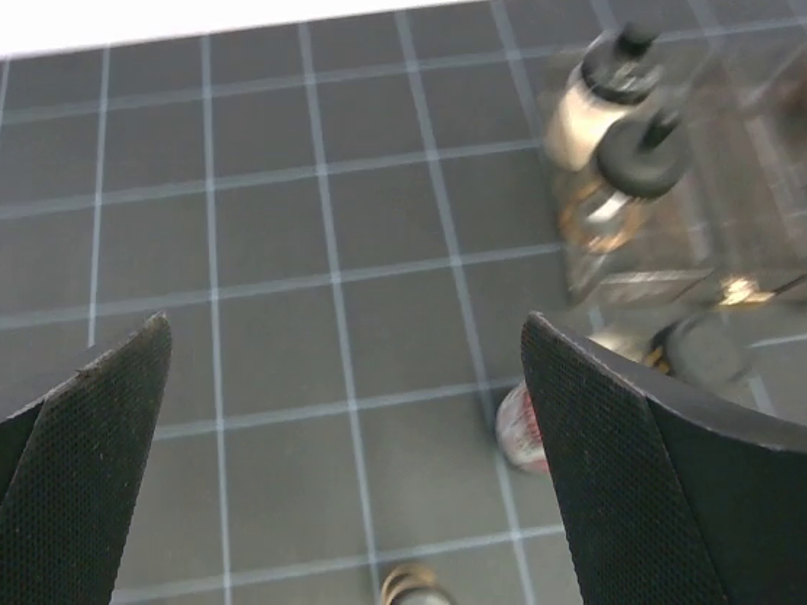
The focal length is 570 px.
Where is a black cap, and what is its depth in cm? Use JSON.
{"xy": [642, 161], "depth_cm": 39.5}
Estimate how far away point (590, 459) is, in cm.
10.9
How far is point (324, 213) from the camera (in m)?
0.512
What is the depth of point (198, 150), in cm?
54.2
